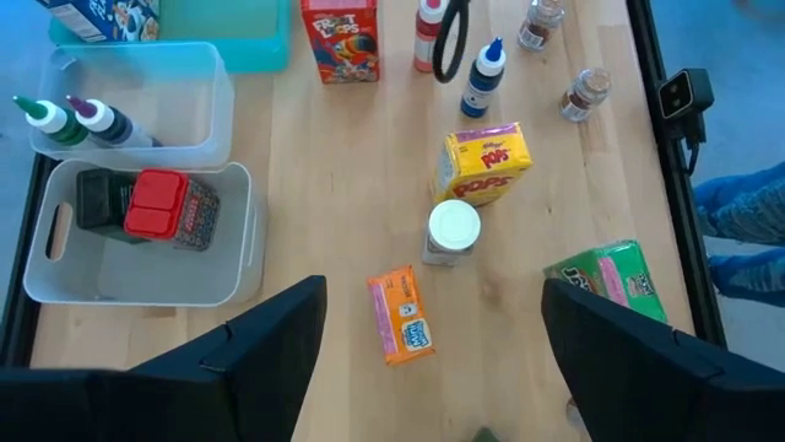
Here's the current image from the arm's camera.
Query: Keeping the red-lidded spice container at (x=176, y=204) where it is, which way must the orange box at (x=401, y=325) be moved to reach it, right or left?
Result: left
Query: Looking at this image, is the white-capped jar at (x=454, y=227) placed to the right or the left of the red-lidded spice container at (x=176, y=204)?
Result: right
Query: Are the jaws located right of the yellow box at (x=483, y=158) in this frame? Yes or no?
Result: no
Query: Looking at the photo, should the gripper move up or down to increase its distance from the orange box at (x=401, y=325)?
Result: up
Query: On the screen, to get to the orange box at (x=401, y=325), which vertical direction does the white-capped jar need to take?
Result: down
